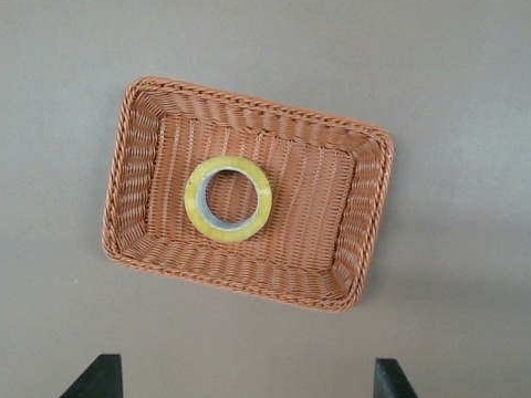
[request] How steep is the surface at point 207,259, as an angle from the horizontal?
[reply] 67°.
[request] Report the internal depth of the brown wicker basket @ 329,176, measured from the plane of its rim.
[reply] 59 millimeters.
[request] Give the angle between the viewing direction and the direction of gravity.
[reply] 5°.
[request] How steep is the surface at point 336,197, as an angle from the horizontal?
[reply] 1°.
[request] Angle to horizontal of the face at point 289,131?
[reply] 64°.
